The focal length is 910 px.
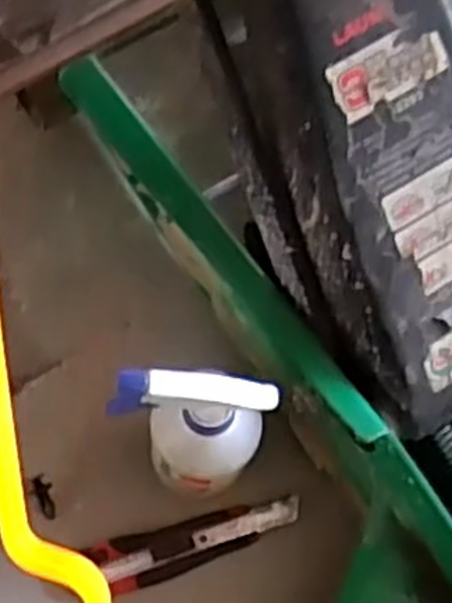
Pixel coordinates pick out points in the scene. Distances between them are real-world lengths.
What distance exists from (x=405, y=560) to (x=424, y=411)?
110 millimetres

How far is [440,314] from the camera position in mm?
569

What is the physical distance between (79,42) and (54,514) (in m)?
0.45

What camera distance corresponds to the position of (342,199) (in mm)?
531

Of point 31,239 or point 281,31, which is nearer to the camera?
point 281,31

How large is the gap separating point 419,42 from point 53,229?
0.35m

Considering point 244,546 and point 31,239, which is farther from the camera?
point 31,239

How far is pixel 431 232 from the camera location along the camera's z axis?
1.822ft

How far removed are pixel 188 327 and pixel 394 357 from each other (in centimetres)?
22.1

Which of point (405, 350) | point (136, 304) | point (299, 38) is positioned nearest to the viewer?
point (299, 38)

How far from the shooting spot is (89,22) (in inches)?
12.58

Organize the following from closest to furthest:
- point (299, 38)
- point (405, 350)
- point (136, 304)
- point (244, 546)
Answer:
point (299, 38), point (405, 350), point (244, 546), point (136, 304)

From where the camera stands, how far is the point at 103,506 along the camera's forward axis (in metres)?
0.69

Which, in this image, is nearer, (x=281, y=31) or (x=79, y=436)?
(x=281, y=31)

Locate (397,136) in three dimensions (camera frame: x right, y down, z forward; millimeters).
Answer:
(95, -91, 532)

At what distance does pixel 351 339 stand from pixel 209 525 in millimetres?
198

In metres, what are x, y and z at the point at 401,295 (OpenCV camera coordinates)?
(0.103, -0.003, 0.553)

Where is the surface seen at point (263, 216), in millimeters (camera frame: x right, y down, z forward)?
(24, -54, 598)

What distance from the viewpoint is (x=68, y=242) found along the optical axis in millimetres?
761

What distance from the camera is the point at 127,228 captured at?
0.76 metres

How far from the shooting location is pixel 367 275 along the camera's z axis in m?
0.55

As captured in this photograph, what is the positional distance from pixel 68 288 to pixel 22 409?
10.6cm

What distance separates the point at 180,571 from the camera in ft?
2.18
